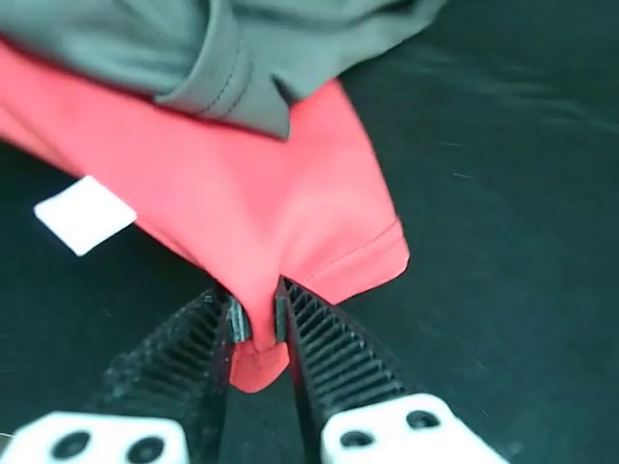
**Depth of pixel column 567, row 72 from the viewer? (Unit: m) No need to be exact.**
0.20

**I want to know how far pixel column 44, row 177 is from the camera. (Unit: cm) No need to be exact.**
22

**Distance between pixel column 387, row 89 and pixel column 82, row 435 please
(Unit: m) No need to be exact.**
0.18

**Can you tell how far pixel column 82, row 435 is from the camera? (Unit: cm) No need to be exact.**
7

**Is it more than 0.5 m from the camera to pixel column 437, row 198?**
No

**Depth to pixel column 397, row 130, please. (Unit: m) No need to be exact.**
0.21

